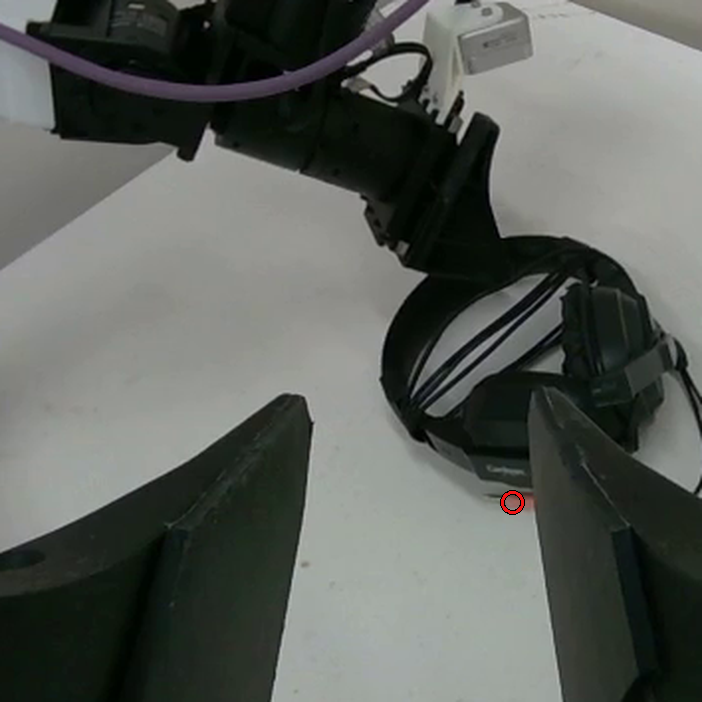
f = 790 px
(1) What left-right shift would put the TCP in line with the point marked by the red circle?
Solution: 4.4 cm to the right
